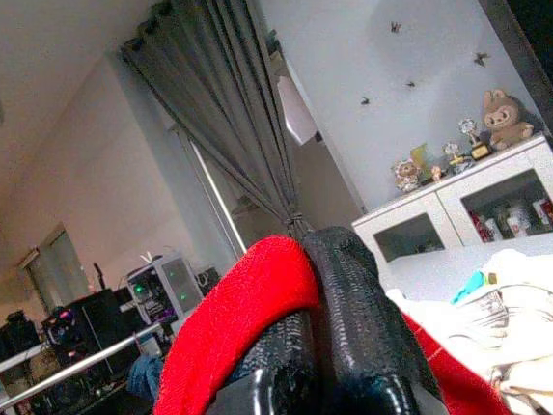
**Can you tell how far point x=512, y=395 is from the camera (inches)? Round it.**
Depth: 14 in.

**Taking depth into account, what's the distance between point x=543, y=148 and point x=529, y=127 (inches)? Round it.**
Estimated: 11 in.

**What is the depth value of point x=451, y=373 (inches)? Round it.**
4 in or so.

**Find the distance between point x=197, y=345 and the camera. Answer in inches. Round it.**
About 3 in.

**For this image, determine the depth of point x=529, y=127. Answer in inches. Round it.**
It's roughly 55 in from the lens.

